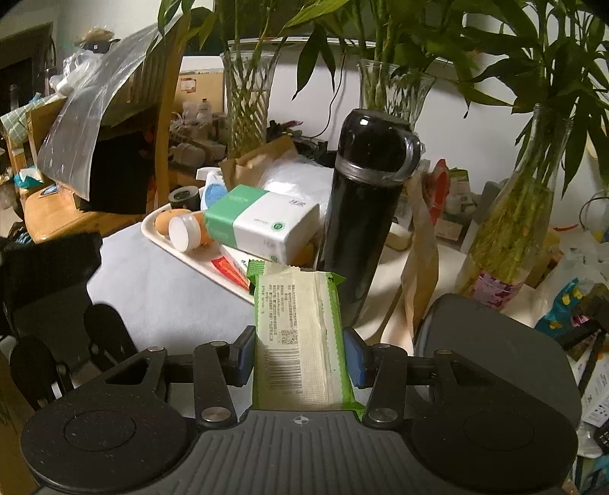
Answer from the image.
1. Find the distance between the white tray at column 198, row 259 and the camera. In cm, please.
The white tray at column 198, row 259 sits about 40.5 centimetres away.
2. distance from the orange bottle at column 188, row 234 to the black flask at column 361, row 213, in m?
It comes to 0.250 metres.
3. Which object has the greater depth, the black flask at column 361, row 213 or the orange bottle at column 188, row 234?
Looks like the orange bottle.
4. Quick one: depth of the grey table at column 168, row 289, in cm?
35.9 centimetres.
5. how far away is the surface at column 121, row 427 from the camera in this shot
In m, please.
0.045 metres.
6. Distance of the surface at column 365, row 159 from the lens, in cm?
20.9 centimetres or so.
